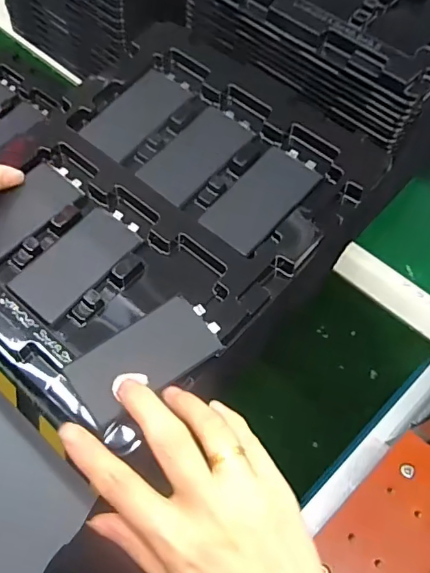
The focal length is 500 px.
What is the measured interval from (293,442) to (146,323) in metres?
0.211

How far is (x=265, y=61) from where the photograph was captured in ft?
1.404

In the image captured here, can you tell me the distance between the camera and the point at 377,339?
48.6 centimetres

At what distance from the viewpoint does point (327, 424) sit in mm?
450

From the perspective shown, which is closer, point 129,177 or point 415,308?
point 129,177

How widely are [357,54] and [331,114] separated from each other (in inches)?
1.73

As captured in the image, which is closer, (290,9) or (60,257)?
(60,257)

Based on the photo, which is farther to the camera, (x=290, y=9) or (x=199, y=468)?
(x=290, y=9)

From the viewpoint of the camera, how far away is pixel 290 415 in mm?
449

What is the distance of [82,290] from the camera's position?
31.2 cm

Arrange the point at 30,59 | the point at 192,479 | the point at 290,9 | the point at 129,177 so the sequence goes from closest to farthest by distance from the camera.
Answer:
1. the point at 192,479
2. the point at 129,177
3. the point at 290,9
4. the point at 30,59

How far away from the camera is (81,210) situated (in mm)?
342

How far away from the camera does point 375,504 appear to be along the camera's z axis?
0.316 meters

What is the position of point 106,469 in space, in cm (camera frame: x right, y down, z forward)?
(-5.2, 8.8, 22.7)

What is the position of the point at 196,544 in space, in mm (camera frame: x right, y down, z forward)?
(-8, 116, 214)

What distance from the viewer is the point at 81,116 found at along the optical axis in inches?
14.95

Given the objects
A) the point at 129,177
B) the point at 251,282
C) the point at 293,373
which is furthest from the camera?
the point at 293,373

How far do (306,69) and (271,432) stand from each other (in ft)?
0.965

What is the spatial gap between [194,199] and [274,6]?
0.166 metres

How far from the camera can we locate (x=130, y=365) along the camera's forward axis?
280 mm

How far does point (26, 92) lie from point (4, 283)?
36.0cm

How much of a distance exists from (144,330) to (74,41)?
0.431 metres

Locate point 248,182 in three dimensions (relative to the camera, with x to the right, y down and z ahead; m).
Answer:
(0.022, -0.071, 0.359)
